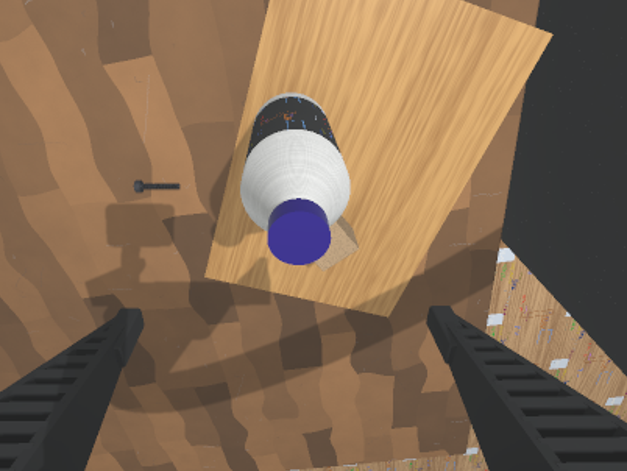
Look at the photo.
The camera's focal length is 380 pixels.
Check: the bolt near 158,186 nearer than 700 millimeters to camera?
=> yes
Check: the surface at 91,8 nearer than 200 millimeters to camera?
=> no
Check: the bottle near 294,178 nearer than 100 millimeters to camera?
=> no
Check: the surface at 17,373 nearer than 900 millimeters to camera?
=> yes
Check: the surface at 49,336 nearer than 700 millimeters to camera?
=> yes
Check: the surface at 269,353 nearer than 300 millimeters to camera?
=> no
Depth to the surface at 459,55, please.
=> around 300 millimeters
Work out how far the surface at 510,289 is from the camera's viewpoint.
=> around 1297 millimeters
